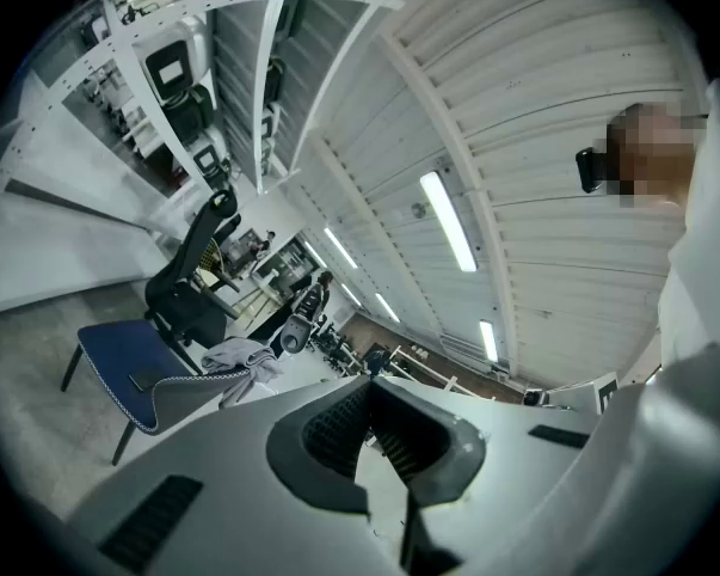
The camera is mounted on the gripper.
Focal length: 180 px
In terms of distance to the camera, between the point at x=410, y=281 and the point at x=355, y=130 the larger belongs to the point at x=410, y=281.
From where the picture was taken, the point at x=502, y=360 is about 10 feet away.
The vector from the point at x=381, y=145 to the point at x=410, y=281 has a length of 9 feet.
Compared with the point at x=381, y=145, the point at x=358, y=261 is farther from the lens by 10 feet.
